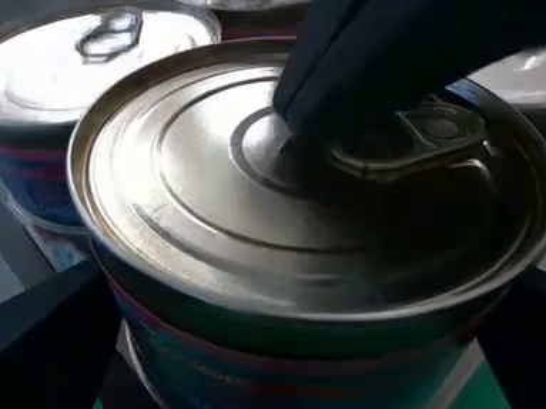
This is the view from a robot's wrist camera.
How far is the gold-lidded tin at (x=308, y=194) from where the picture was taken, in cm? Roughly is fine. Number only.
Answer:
8
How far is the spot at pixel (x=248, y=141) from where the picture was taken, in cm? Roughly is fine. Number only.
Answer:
9
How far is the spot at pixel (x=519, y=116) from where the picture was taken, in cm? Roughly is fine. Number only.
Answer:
10
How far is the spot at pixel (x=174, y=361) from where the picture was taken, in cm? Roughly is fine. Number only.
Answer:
8
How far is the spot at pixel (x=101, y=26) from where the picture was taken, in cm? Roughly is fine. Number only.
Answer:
15
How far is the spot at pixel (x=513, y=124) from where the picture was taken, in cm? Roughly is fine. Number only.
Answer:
10
